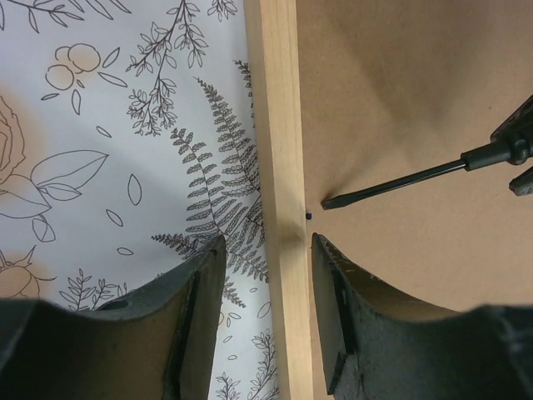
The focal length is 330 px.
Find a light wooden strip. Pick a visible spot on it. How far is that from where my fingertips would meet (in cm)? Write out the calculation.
Where the fingertips would meet: at (267, 244), depth ≈ 14.9 cm
Light wooden strip: at (271, 18), depth ≈ 12.4 cm
Forward = object depth − fingertip depth = 12.4 − 14.9 = -2.5 cm
Right of the fingertips ≈ 0.2 cm
Down from the fingertips ≈ -8.9 cm
Straight-line distance = √(forward² + right² + down²) = √((-2.5)² + 0.2² + (-8.9)²) = 9.2 cm
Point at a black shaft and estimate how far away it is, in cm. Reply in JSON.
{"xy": [343, 200], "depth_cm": 16.5}
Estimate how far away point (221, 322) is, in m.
0.164
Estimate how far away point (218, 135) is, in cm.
13.9
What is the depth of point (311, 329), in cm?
18.5
